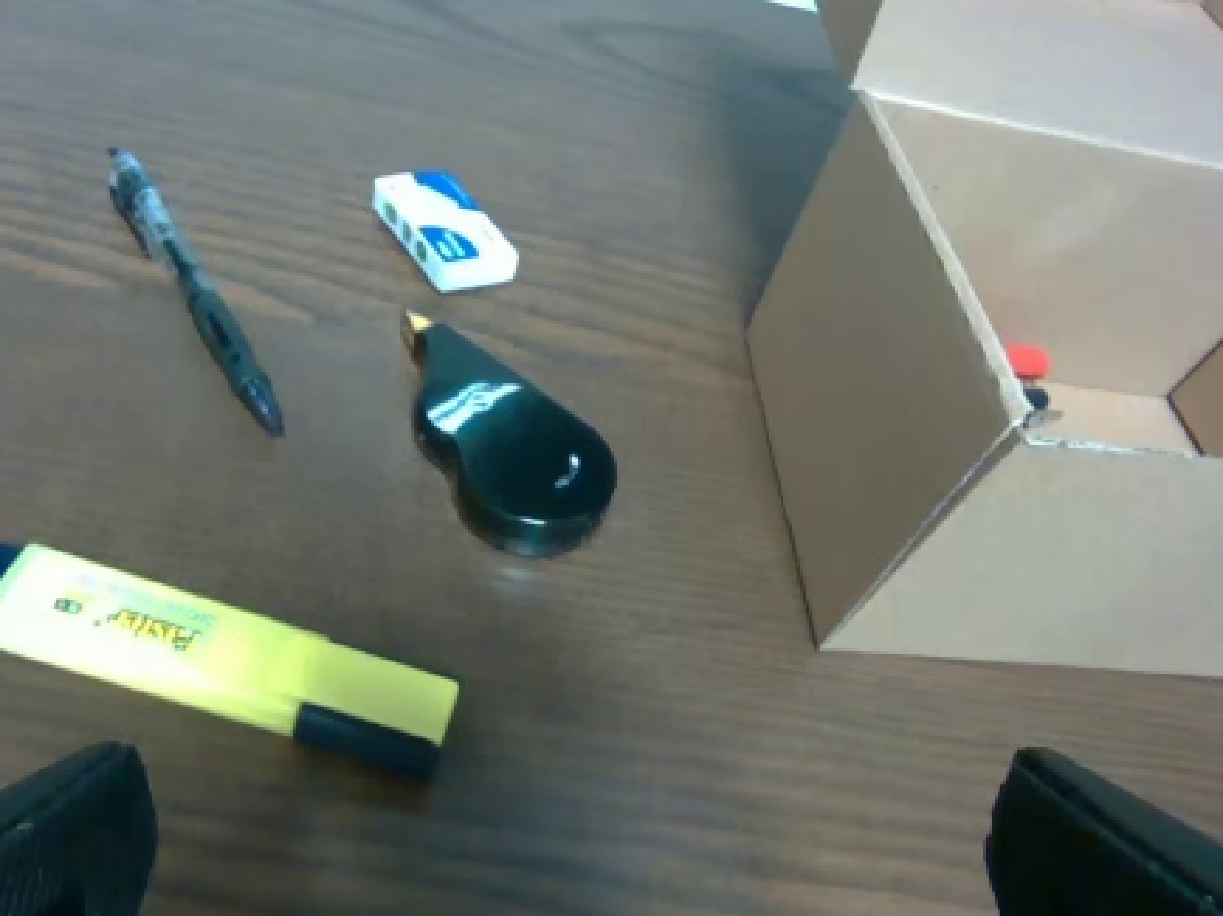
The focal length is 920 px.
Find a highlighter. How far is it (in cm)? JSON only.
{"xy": [46, 604], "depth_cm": 20.6}
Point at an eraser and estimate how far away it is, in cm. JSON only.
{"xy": [455, 243], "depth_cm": 31.5}
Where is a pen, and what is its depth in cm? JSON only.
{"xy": [136, 195], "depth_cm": 30.7}
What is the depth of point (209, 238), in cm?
31.4
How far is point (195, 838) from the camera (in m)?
0.20
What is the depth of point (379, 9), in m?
0.44
